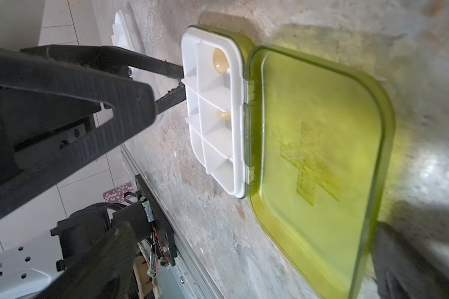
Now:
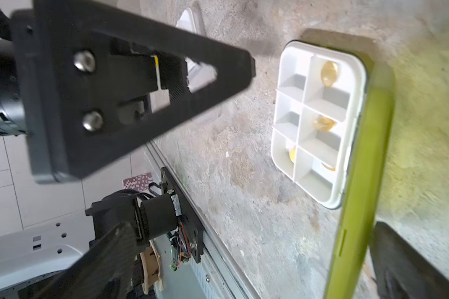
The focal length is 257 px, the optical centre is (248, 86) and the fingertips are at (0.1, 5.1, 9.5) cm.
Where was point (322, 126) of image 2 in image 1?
[225, 115]
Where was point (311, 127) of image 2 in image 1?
[216, 117]
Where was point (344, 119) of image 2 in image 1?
[230, 108]
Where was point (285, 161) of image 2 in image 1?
[201, 155]
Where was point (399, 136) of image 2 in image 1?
[277, 112]
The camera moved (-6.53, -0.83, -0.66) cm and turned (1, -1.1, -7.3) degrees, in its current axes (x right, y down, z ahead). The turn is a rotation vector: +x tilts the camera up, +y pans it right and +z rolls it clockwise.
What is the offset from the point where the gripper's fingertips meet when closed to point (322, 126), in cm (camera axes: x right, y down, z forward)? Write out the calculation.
Same point in image 1: (225, 115)
Lens distortion: small
Corrected for the turn = (225, 115) rotated by (-1, 1.1, 7.3) degrees = (226, 117)
Shift in x = 226 - 322 = -96 px
Pixels from centre = 226 - 248 = -22 px
Depth = (focal length * move right - pixels from centre * move ahead) / shift = (257 * (-6.53) - (-22) * (-0.66)) / (-96) = (-1678.21 - 14.52) / (-96) = -1692.73 / (-96) = 17.6 cm
Right of the camera = (x - centre x) * depth / focal length = (322 - 248) * 17.6 / 257 = 5.1 cm
Down from the camera = (y - centre y) * depth / focal length = (126 - 86) * 17.6 / 257 = 2.7 cm
From the fingertips = (right, down, depth) - fingertips = (5.1, 2.7, 17.6) - (0.1, 5.1, 9.5) = (5.0, -2.4, 8.1) cm
If I closed now, would that point be between the fingertips? no
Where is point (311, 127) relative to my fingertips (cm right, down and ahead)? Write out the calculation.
Same point in image 1: (216, 117)
Lens distortion: small
Corrected for the turn = (216, 117) rotated by (-1, 1.1, 7.3) degrees = (217, 117)
Shift in x = 217 - 311 = -94 px
Pixels from centre = 217 - 248 = -31 px
Depth = (focal length * move right - pixels from centre * move ahead) / shift = (257 * (-6.53) - (-31) * (-0.66)) / (-94) = (-1678.21 - 20.46) / (-94) = -1698.67 / (-94) = 18.1 cm
Right of the camera: about 4.5 cm
Down from the camera: about 2.7 cm
From the fingertips = (right, down, depth) - fingertips = (4.5, 2.7, 18.1) - (0.1, 5.1, 9.5) = (4.4, -2.4, 8.6) cm
If I closed now, would that point be between the fingertips? no
